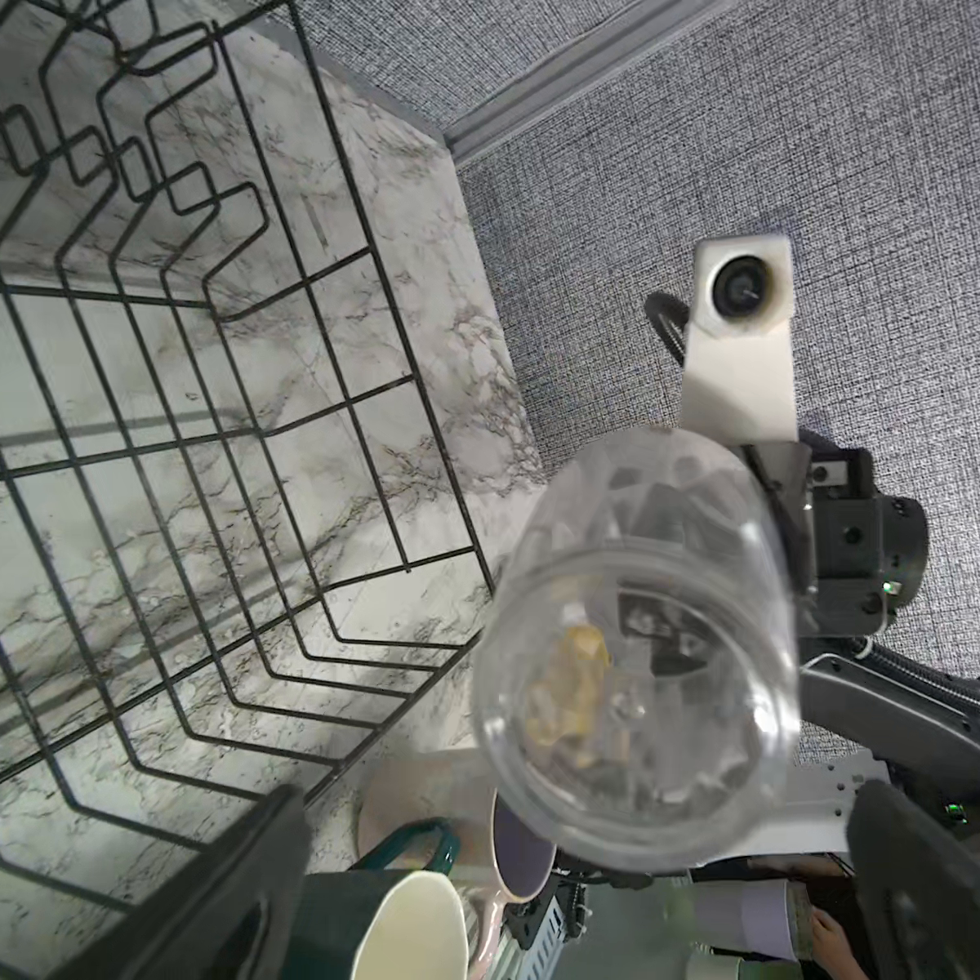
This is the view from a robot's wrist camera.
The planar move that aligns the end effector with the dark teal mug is 9.9 centimeters left and 18.8 centimeters down.
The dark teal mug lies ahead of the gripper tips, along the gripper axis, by 7.1 centimeters.
